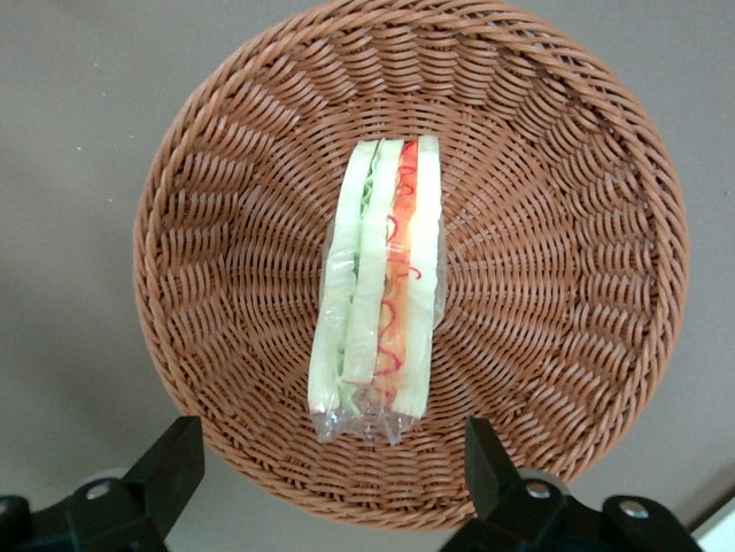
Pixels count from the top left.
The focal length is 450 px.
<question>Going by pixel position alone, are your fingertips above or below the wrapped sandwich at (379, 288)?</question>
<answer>Below.</answer>
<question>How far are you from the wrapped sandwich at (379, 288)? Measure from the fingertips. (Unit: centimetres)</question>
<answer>About 6.0 centimeters.</answer>
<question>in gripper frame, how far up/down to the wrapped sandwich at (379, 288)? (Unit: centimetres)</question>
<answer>Up 4.4 centimeters.</answer>
